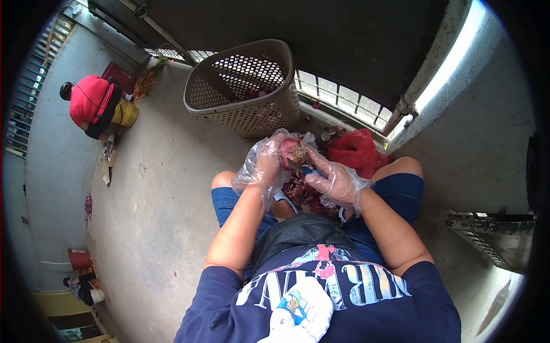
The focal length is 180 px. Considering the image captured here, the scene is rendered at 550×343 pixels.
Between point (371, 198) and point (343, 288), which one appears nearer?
point (343, 288)

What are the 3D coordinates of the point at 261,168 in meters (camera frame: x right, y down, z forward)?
(-0.020, -0.009, 0.302)

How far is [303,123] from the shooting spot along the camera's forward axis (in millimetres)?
846

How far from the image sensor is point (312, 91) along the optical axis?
0.807 metres

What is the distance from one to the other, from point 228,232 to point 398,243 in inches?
12.27

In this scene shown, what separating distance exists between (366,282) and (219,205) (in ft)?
1.270

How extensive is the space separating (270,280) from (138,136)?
5.807 feet

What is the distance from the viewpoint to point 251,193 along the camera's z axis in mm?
311

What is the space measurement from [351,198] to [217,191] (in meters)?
0.336

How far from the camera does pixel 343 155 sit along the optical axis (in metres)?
0.642

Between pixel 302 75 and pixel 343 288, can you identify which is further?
pixel 302 75

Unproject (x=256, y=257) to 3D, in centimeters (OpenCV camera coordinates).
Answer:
(-3.6, 18.9, 36.8)

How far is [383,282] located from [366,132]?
0.562 m

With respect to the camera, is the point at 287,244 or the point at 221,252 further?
the point at 287,244

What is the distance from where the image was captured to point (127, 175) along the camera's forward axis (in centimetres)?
125.1

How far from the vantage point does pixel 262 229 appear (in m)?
0.438

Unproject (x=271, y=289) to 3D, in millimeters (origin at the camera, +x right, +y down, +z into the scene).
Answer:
(-1, 153, 198)

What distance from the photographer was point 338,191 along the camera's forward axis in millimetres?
271

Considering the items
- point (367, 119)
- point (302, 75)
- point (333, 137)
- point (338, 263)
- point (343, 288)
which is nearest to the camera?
point (343, 288)

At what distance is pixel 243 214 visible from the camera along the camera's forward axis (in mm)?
306

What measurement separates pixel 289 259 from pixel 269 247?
0.071 m

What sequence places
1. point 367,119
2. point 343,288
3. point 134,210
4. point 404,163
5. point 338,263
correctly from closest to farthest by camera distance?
point 343,288 < point 338,263 < point 404,163 < point 367,119 < point 134,210

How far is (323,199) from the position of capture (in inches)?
12.01
